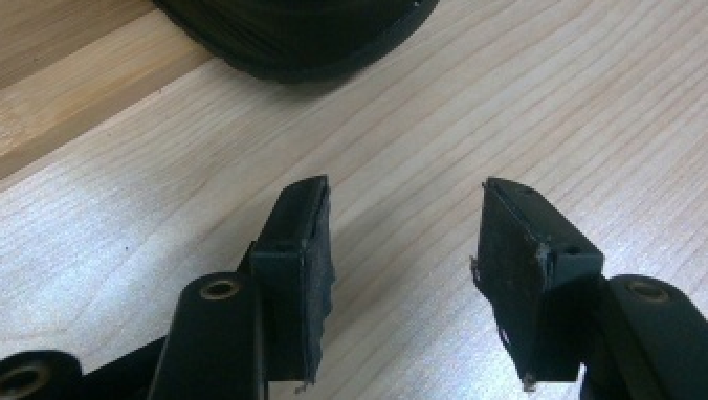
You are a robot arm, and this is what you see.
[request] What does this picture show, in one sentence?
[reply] A close-up looks past two dark gripper fingers at a pale wood-grain surface, with a rounded black object at the top edge and a strip of browner wood in the upper left corner.
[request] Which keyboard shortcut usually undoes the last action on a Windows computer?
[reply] Ctrl+Z
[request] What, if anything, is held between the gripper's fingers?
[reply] Nothing is held between the fingers.
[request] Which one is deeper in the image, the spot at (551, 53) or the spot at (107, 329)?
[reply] The spot at (551, 53) sits farther back.
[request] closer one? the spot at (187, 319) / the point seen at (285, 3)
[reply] The spot at (187, 319), it seems.
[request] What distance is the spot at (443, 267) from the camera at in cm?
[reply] Maybe 14.6 cm.
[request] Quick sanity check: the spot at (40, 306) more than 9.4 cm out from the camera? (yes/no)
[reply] Yes
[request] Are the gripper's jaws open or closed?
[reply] The jaws are open, with a clear gap between them.
